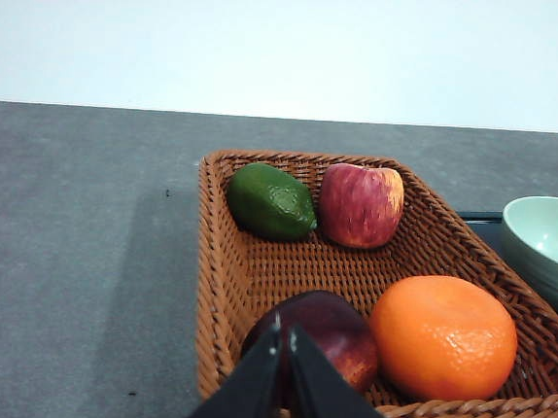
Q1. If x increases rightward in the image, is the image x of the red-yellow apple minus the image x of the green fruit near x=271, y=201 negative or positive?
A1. positive

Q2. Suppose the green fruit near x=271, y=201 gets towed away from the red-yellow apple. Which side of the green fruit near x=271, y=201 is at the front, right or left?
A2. left

